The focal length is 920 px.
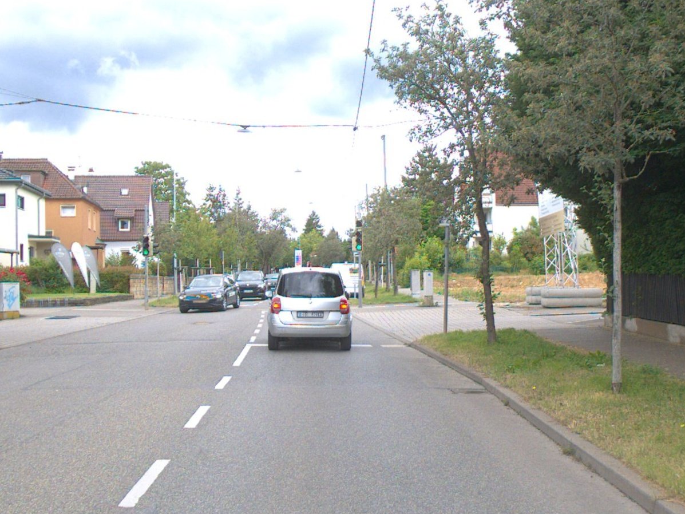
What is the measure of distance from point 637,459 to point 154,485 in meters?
3.58

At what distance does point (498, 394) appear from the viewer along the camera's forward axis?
11751mm

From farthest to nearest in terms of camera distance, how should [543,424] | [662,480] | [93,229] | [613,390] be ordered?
[93,229]
[613,390]
[543,424]
[662,480]

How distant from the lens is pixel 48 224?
2772 inches

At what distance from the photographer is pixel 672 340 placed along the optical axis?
647 inches

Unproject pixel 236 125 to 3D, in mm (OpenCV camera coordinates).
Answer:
(-3491, -4127, 30667)

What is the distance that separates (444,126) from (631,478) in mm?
11353

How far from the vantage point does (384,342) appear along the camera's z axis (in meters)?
20.0

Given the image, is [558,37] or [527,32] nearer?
[527,32]

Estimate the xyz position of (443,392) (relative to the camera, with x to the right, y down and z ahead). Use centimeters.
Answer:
(129, 165, 1174)

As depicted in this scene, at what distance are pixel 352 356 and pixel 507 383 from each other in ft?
17.0

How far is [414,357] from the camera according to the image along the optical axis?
16.6 meters

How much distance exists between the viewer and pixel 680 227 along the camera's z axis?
51.9 ft

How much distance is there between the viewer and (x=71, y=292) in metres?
50.3

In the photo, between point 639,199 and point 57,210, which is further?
point 57,210

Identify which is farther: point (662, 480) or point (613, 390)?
point (613, 390)

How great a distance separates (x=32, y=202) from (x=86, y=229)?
11423 millimetres

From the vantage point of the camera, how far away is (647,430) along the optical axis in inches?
313

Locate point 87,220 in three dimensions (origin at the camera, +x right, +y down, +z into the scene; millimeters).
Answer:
(-19896, -2754, 72408)

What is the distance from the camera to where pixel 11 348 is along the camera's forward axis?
20280mm

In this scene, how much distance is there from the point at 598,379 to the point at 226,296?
2806 centimetres

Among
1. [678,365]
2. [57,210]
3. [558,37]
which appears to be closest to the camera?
[558,37]

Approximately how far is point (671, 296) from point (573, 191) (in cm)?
292
